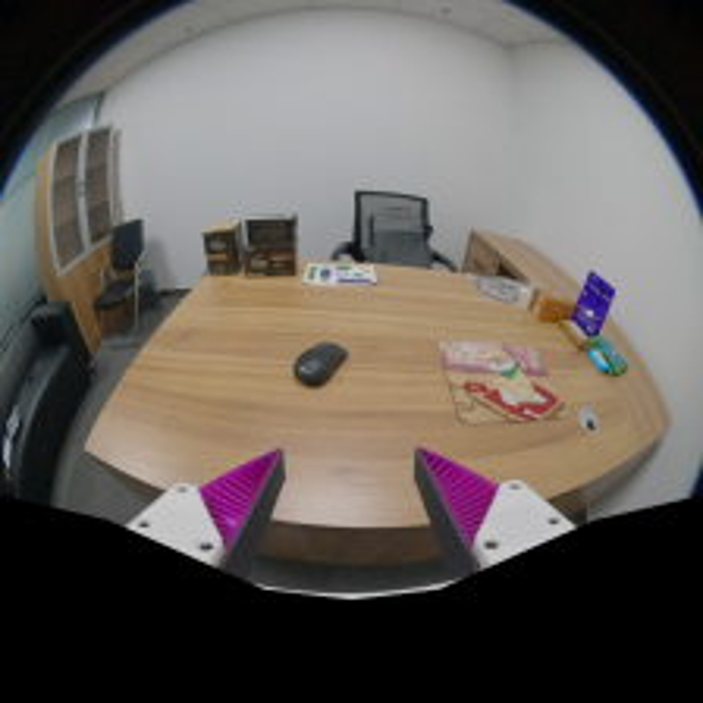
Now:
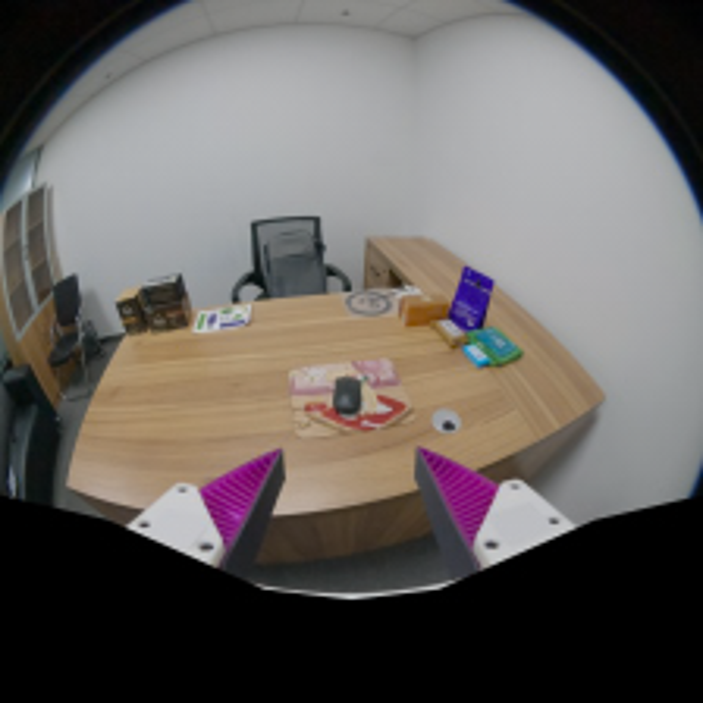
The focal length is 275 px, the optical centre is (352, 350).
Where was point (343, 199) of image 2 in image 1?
[446, 188]
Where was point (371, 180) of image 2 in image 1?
[475, 174]
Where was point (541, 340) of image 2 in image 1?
[635, 359]
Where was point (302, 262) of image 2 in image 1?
[410, 240]
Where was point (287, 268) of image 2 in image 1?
[392, 244]
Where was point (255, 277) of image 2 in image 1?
[353, 249]
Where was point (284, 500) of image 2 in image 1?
hidden
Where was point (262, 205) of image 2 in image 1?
[362, 179]
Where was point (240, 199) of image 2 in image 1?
[339, 168]
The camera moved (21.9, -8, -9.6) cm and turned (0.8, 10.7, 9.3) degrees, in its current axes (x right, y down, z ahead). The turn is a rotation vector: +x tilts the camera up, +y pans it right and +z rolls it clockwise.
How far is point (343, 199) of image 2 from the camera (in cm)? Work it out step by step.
In image 1: (446, 188)
Lens distortion: too large to triangulate
Estimated depth ~ 175.5 cm
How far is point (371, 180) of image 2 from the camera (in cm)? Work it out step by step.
In image 1: (475, 174)
Lens distortion: too large to triangulate
Estimated depth ~ 170.7 cm
